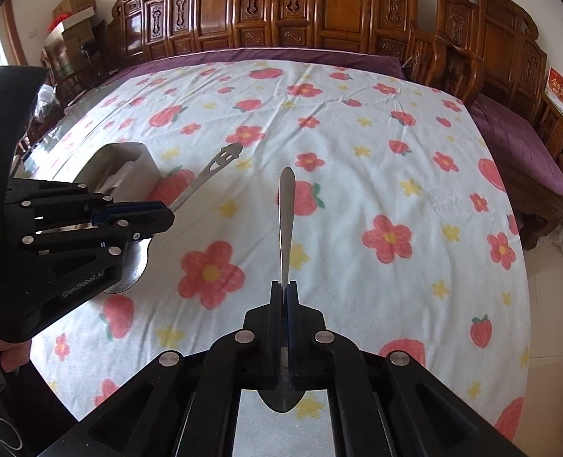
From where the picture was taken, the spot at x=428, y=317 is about 0.183 m away.
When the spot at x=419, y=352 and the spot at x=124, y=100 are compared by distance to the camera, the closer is the spot at x=419, y=352.
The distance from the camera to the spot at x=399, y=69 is 0.743 m.
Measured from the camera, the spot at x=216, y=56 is 0.940 m away.
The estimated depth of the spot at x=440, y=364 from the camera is 0.156 m.
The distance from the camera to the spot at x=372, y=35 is 0.795 m.
